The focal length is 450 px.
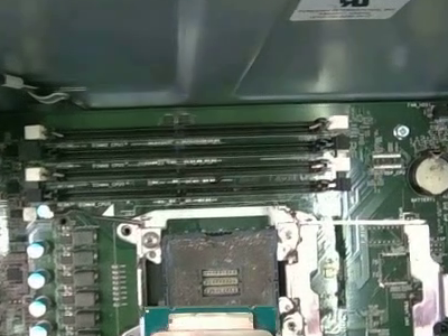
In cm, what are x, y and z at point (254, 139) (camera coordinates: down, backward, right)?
(-1.5, -23.4, 1.6)

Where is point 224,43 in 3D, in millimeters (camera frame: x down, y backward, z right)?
(-42, -153, 0)

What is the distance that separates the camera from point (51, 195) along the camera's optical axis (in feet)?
0.68

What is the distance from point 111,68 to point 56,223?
0.300 feet

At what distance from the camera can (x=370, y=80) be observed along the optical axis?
21.4cm

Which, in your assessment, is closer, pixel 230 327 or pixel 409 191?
pixel 230 327

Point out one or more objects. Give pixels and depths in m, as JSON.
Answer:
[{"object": "open socket", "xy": [214, 262], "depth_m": 0.225}]

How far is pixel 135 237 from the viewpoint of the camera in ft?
0.73

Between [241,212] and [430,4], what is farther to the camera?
[241,212]

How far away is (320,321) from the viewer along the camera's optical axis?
0.744ft

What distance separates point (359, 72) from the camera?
197 mm

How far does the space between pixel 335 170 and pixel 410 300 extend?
81 millimetres

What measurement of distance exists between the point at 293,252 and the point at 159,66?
11.5 cm

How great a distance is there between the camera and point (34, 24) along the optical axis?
131 mm

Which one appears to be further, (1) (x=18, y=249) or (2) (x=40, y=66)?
(1) (x=18, y=249)

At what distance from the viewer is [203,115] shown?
232mm

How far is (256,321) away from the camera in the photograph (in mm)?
153

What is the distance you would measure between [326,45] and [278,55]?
18 millimetres
